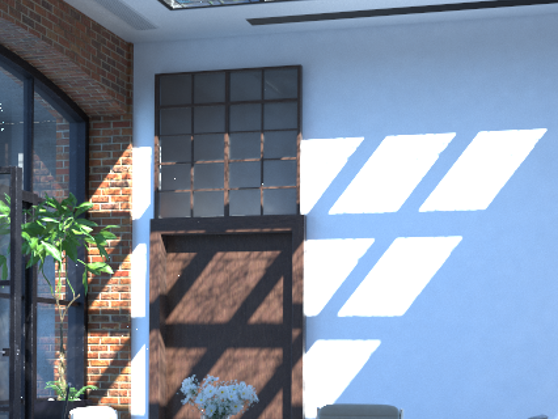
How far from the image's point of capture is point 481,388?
9307mm

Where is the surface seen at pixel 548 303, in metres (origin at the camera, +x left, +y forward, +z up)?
(-2.16, 9.25, -0.75)

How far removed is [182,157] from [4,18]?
2.25 m

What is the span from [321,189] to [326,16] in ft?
5.57

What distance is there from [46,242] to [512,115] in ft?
12.6

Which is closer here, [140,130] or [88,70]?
[88,70]

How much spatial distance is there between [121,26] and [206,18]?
0.77 meters

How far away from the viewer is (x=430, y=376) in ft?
31.0

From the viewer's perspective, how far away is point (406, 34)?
389 inches

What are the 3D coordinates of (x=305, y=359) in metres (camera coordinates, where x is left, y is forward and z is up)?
(-0.23, 9.77, -1.27)

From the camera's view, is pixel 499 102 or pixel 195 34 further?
pixel 195 34

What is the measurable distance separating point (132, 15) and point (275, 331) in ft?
9.37

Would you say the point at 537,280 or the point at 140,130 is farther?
the point at 140,130

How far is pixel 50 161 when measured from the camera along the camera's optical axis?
10.0 m

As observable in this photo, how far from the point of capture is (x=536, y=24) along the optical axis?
31.4 feet

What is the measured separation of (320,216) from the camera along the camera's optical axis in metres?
9.90

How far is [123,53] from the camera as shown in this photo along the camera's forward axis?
1047cm

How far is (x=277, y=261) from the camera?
10013mm

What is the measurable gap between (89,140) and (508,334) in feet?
13.4

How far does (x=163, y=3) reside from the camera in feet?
31.1

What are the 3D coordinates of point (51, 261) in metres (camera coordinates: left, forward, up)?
(1.93, 9.93, -0.44)
